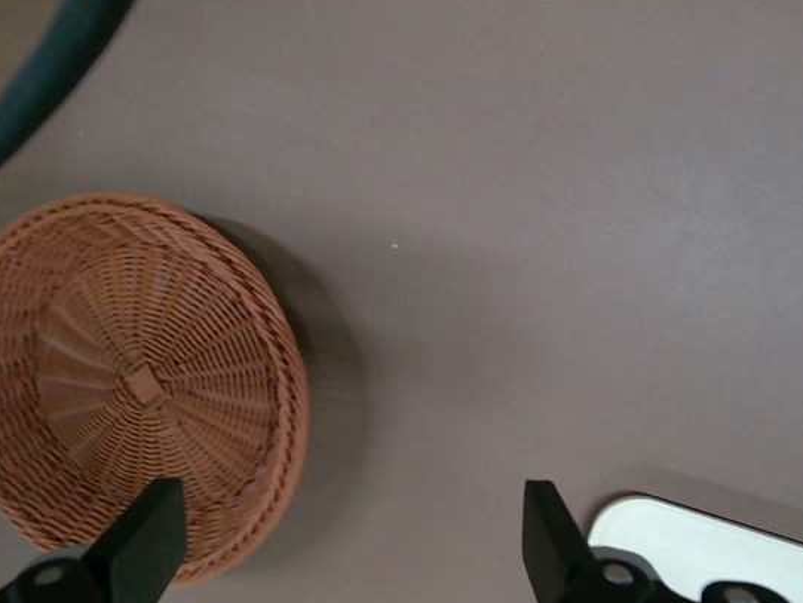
**Question:** Distance from the jaw tips to the reddish-brown wicker basket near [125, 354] along the approach axis?
A) 28.2 centimeters
B) 55.5 centimeters
**Answer:** A) 28.2 centimeters

**Question:** From the jaws, how far left or right is the reddish-brown wicker basket?
A) 20.2 centimeters left
B) 20.2 centimeters right
**Answer:** A) 20.2 centimeters left

